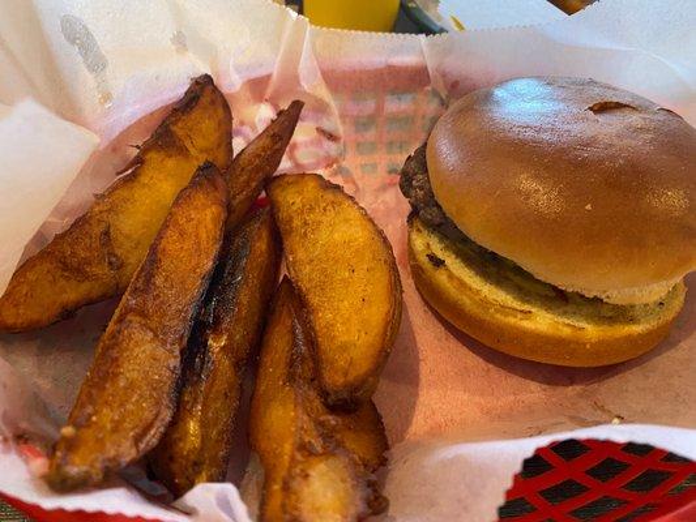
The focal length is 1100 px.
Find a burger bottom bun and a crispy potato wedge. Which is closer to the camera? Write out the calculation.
Burger bottom bun: at (532, 306), depth ≈ 39.3 cm
Crispy potato wedge: at (144, 343), depth ≈ 32.0 cm
Compare the depths: 32.0 < 39.3
Answer: crispy potato wedge
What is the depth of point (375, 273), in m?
0.350
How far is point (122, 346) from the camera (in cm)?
31.8
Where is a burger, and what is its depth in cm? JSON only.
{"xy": [556, 218], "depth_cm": 37.5}
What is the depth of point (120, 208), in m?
0.366
